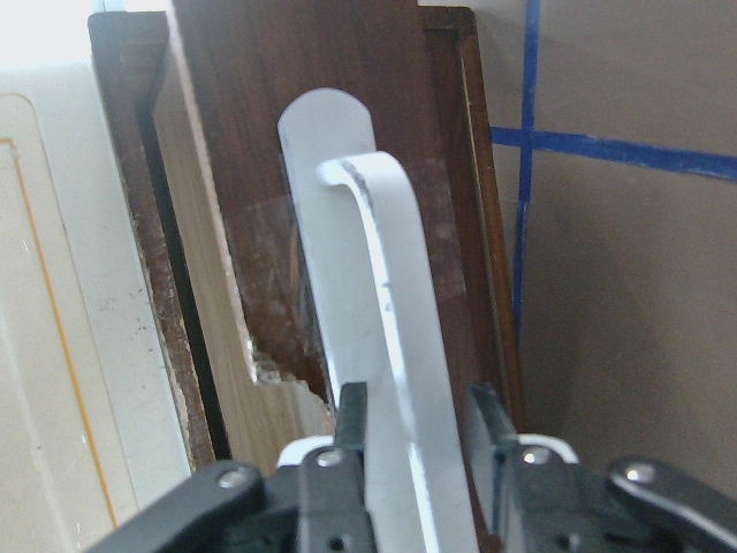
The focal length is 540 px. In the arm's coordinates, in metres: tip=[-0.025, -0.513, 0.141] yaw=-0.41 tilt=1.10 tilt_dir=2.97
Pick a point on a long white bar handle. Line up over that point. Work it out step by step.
Long white bar handle: pixel (380, 232)
Spot straight below the gripper: (727, 298)
Error right in the image: about -0.003 m
Error up in the image: about 0.054 m
Image right, in the arm's axes = (cos(yaw), sin(yaw)) = (cos(-0.41), sin(-0.41)) = (0.917, -0.399)
Image up, in the arm's axes = (-sin(yaw), cos(yaw)) = (0.399, 0.917)
Move = error right * image right + error up * image up = -0.003 * (0.917, -0.399) + 0.054 * (0.399, 0.917) = (0.019, 0.051) m
New position = tip + move = (-0.025, -0.513) + (0.019, 0.051) = (-0.006, -0.462) m
Length of the move = sqrt(0.019^2 + 0.051^2) = 0.054 m
Lined up before moving (within 0.02 m)? 0.054 >= 0.02, so no
